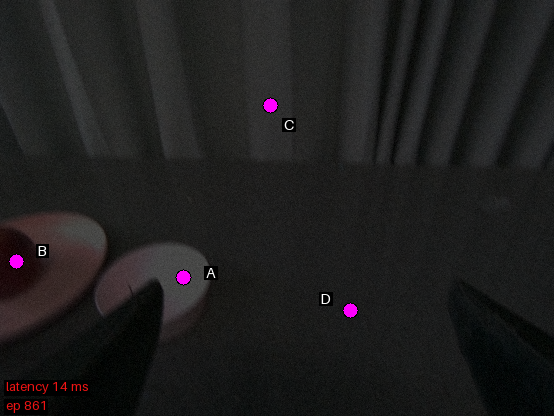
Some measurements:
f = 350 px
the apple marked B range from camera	388 millimetres.
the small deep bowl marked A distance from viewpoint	417 millimetres.
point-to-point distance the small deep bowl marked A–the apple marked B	187 millimetres.
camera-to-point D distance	389 millimetres.
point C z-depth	659 millimetres.
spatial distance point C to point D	426 millimetres.
